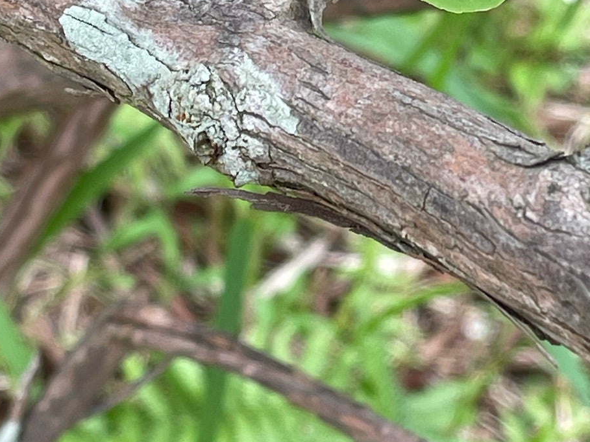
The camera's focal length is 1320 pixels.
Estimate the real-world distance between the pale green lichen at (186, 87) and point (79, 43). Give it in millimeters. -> 17
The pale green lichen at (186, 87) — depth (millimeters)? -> 162
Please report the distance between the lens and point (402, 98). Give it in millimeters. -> 152
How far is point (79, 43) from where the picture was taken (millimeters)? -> 170
